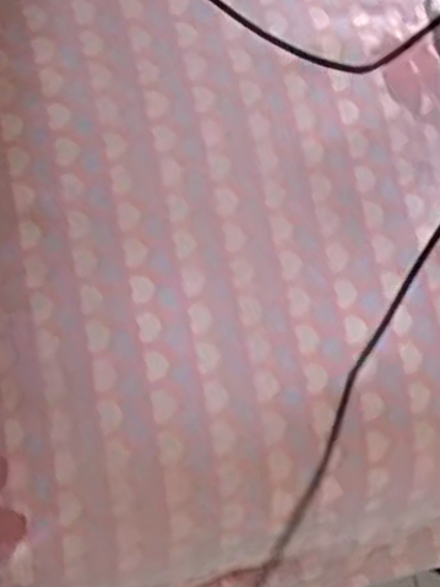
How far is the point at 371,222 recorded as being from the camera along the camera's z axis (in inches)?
24.83

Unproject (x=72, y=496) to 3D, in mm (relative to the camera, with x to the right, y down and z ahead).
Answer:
(-86, 119, 584)

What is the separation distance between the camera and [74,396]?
59.2cm

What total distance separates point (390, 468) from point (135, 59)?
0.315 metres

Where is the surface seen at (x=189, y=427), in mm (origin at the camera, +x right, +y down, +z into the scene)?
(-18, 79, 587)

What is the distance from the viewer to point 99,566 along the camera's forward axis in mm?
590

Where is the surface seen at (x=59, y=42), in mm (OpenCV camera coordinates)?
(-106, -167, 642)

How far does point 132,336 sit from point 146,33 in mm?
211

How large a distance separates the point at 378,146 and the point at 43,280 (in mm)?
236

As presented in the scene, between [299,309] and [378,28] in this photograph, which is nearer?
[299,309]

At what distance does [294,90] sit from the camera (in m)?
0.645

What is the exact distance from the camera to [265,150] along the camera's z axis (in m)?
0.633

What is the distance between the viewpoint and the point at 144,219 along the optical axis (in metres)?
0.613

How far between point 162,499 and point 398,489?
153 millimetres

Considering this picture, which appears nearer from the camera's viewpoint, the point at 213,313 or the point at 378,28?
the point at 213,313

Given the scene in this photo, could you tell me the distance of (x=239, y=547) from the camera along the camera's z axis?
60.5 cm

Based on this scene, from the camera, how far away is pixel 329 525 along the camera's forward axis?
620mm

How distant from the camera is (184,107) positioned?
638mm

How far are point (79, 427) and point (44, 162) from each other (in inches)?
6.68

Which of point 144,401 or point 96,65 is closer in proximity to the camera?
point 144,401
